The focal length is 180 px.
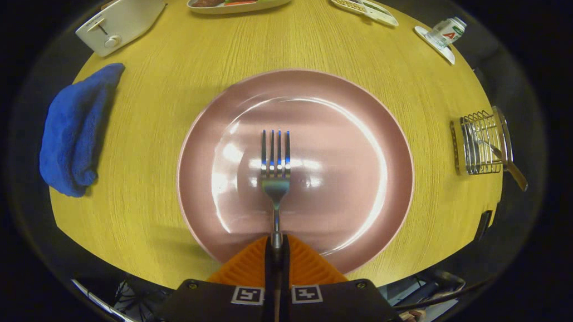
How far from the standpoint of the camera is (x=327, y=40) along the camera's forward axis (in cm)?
19.0

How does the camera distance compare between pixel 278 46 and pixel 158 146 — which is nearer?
pixel 158 146

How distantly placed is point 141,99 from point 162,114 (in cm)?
4.6

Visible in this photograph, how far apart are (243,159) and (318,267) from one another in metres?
0.108

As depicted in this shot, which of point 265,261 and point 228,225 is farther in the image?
point 228,225

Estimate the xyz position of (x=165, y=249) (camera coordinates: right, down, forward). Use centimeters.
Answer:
(-11.7, 9.8, 12.9)

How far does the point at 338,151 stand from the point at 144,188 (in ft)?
0.613

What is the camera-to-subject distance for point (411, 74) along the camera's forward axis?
8.00 inches

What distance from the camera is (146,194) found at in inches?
5.29

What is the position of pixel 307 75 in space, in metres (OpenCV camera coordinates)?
(0.018, -0.084, 0.141)

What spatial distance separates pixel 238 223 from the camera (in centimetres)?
13.9

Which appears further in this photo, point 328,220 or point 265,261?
point 328,220

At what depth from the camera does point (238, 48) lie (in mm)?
171

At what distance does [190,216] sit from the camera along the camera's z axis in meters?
0.122

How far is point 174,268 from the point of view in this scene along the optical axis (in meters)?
0.127

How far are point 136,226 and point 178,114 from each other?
0.453 feet

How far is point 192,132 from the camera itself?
12.5cm

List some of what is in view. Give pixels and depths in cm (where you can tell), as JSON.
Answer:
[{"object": "wire cutlery holder", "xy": [480, 142]}, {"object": "pink plate", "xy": [352, 127], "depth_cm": 15.9}, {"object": "fork", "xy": [275, 166], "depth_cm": 14.5}, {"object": "blue cloth", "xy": [72, 132]}]
